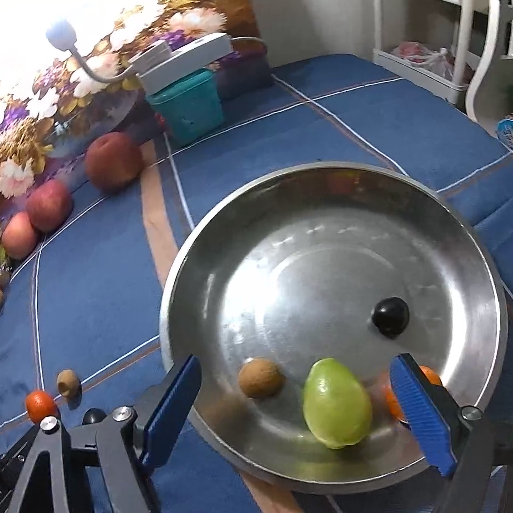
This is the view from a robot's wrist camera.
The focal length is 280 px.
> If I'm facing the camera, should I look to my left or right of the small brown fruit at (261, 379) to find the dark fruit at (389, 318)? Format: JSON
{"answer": "left"}
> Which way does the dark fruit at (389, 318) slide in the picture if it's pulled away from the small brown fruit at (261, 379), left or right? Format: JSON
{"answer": "right"}
